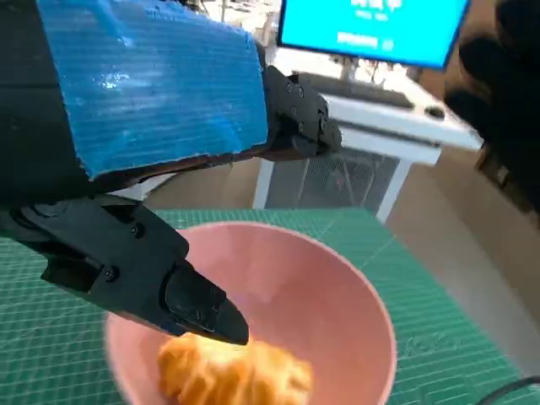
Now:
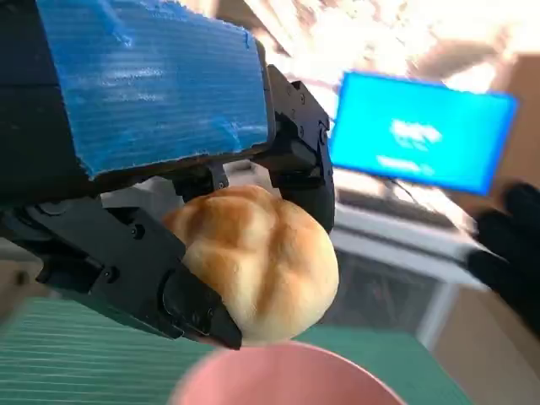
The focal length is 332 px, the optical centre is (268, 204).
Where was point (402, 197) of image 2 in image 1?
[361, 78]
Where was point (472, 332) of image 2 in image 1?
[424, 205]
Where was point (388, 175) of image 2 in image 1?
[347, 53]
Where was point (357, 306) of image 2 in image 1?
[320, 192]
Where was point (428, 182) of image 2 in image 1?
[388, 59]
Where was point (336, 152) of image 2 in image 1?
[288, 30]
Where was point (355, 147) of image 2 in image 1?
[310, 22]
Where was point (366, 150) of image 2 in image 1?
[322, 26]
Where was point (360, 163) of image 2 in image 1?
[317, 41]
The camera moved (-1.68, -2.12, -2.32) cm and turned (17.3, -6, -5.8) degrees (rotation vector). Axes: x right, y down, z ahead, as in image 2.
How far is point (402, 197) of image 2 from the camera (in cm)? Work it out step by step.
In image 1: (361, 78)
Lens distortion: small
With the camera's turn undone = (361, 78) rotated by (-17.3, 6, 5.8) degrees = (400, 193)
Shift in y = 193 − 197 = -4 px, too small to triangulate
Depth by eye ≈ 128.9 cm
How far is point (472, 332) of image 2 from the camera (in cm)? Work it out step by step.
In image 1: (424, 205)
Lens distortion: small
With the camera's turn undone = (424, 205) rotated by (-17.3, 6, 5.8) degrees = (473, 332)
Shift in x = 473 − 472 = 1 px, too small to triangulate
Depth by eye ≈ 200.3 cm
